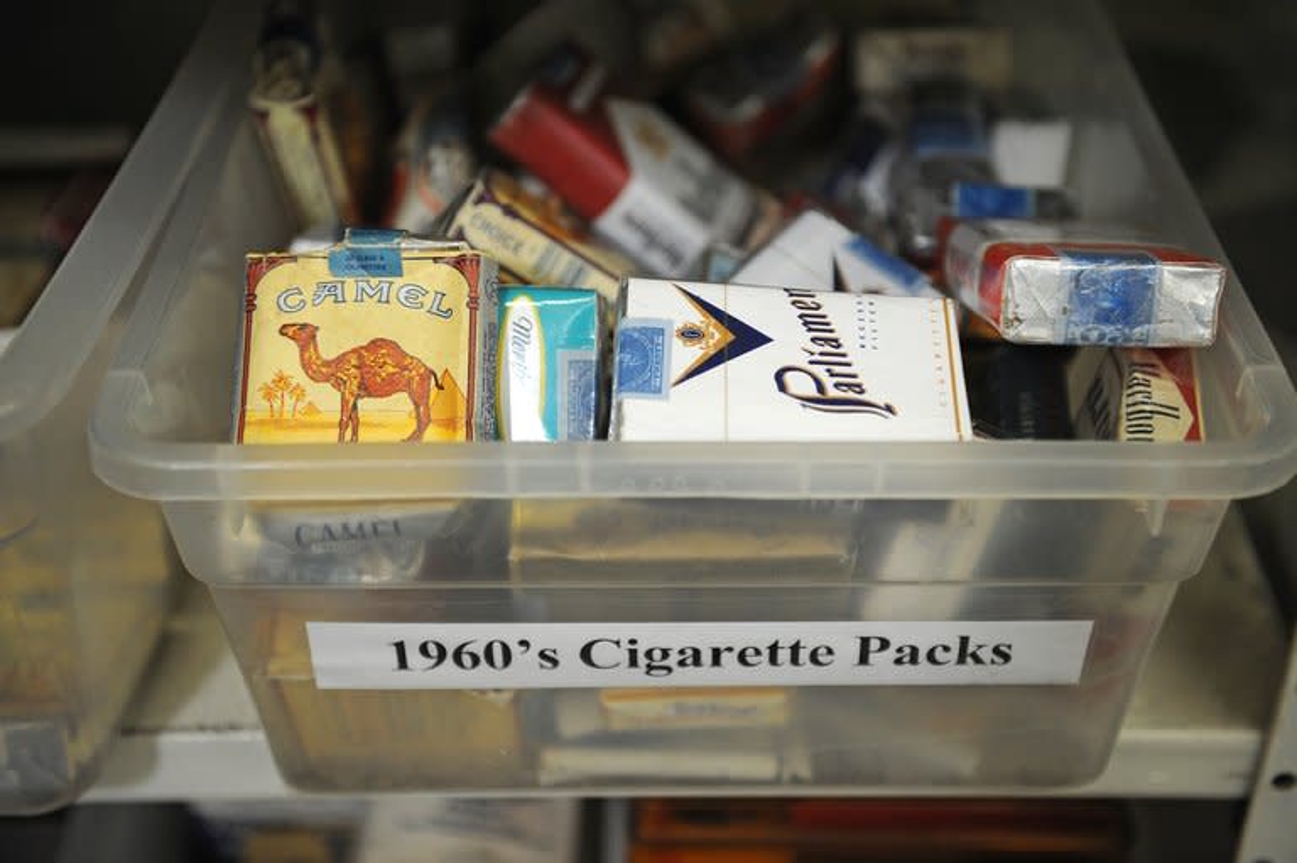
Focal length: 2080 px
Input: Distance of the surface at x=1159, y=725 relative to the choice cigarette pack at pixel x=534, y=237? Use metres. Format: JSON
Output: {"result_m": 0.204}
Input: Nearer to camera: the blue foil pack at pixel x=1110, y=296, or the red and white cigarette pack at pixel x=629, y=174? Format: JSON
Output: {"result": "blue foil pack"}
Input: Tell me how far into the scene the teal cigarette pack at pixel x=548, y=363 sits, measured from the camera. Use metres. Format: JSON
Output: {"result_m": 0.503}
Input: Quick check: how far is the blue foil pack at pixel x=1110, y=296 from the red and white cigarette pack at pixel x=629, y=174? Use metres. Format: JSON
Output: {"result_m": 0.165}
